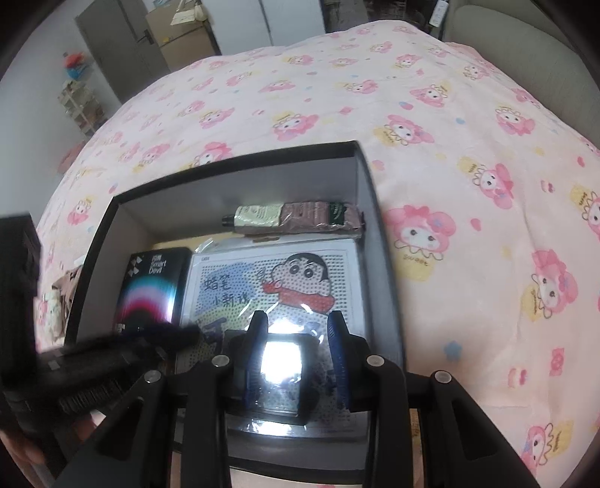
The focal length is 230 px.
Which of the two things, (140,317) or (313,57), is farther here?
(313,57)

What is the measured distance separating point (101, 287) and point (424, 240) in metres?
0.37

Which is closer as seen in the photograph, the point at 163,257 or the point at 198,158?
the point at 163,257

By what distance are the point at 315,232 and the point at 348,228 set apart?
33 mm

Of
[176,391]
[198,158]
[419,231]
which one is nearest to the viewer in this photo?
[176,391]

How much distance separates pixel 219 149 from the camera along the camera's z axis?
1.184 ft

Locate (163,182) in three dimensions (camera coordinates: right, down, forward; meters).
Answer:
(-0.147, -0.082, 0.214)

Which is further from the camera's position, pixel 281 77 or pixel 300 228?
pixel 281 77

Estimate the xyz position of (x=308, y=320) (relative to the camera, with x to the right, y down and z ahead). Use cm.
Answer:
(0.8, 5.1, 18.3)

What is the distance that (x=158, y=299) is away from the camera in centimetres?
21.5

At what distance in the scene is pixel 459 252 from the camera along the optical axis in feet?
0.67

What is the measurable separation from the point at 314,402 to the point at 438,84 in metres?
0.58

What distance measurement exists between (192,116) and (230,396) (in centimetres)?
61.3

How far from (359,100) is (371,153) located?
0.17m

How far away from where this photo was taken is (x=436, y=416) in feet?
0.17

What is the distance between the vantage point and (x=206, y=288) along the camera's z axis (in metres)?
0.22

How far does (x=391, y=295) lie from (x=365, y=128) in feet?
1.00

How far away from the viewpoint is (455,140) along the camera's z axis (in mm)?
270

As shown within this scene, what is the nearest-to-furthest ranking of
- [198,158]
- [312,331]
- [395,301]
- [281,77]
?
[395,301] → [312,331] → [198,158] → [281,77]

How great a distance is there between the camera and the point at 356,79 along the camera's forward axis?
1.354ft

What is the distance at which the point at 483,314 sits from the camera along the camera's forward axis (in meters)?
0.17

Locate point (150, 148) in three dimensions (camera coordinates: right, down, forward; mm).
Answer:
(-359, -266, 435)

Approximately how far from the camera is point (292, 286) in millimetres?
199
